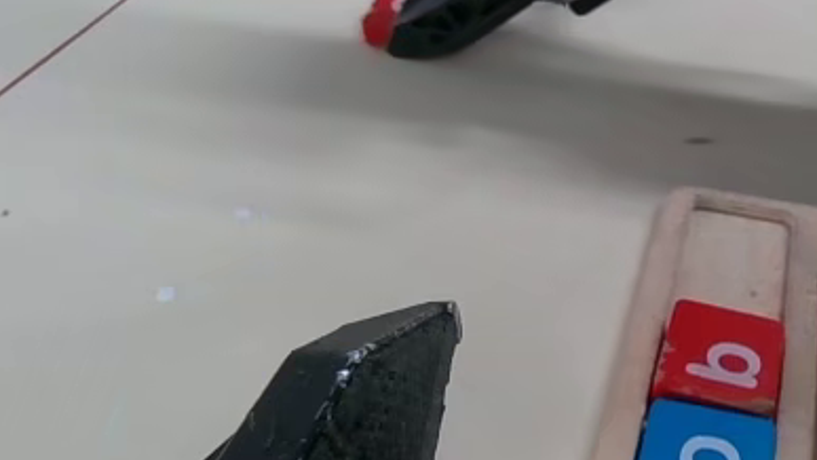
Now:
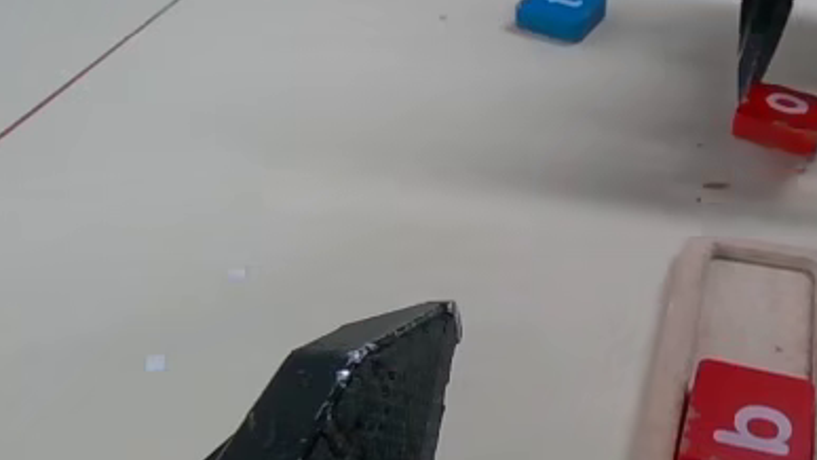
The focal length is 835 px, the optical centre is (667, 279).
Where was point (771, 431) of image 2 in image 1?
[741, 366]
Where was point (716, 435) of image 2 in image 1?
[689, 368]
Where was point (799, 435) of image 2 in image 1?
[767, 370]
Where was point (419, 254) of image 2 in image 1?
[414, 199]
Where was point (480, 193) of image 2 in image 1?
[474, 143]
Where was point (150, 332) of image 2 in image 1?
[160, 266]
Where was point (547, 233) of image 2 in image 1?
[537, 182]
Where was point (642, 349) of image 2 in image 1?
[624, 290]
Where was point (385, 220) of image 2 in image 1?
[382, 167]
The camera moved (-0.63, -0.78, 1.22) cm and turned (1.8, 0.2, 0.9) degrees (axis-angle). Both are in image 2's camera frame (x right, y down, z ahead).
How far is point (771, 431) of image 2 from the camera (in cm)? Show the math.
Match in image 1: (741, 366)
Lens distortion: small
With the camera's turn undone = (741, 366) rotated by (-1.8, -0.2, -0.9) degrees = (740, 391)
Disparity in y = 391 - 431 = -40 px
Pixels from centre = 391 - 279 = 112 px
Depth = (focal length × move down - pixels from centre × move ahead) / disparity = (835 × (-0.78) - 112 × 1.22) / (-40) = (-651.3 - 136.64) / (-40) = -787.94 / (-40) = 19.7 cm
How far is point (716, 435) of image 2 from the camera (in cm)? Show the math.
Match in image 1: (689, 368)
Lens distortion: small
With the camera's turn undone = (689, 368) rotated by (-1.8, -0.2, -0.9) degrees = (688, 394)
Disparity in y = 394 - 435 = -41 px
Pixels from centre = 394 - 279 = 115 px
Depth = (focal length × move down - pixels from centre × move ahead) / disparity = (835 × (-0.78) - 115 × 1.22) / (-41) = (-651.3 - 140.3) / (-41) = -791.6 / (-41) = 19.3 cm
